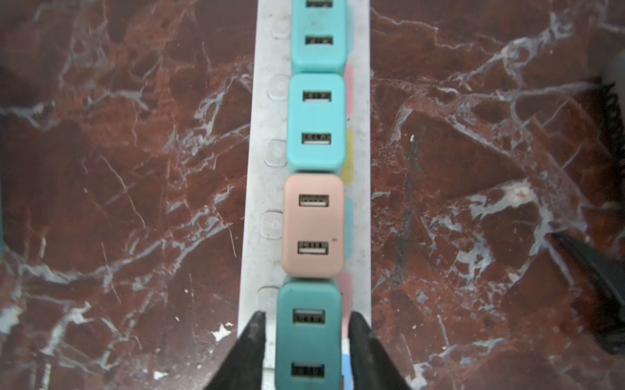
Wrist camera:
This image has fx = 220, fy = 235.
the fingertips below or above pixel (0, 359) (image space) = above
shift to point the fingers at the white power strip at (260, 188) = 25 millimetres left, 29 millimetres up
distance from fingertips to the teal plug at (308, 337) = 11 millimetres
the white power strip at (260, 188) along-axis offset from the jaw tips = 64 millimetres
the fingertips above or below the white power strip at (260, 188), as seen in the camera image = below
